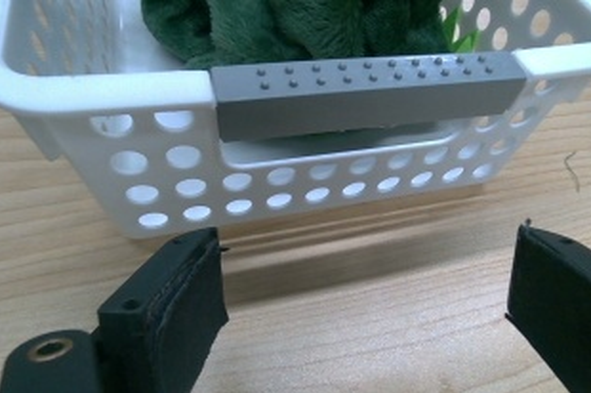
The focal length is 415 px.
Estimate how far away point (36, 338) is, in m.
0.064
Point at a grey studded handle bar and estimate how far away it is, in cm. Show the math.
Position in the image: (369, 91)
Opposite edges: (366, 57), (373, 127)
Size in the image = √((373 − 366)² + (127 − 57)²) = 70 px
True size ≈ 1.7 cm
Distance = focal length × true size / size in the image = 415 × 1.7 / 70 = 10.1 cm
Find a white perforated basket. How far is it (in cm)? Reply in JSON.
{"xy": [301, 191], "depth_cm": 14.5}
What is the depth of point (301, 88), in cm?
9.1
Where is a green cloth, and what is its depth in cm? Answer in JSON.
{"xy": [301, 29], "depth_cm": 13.1}
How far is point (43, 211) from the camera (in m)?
0.152
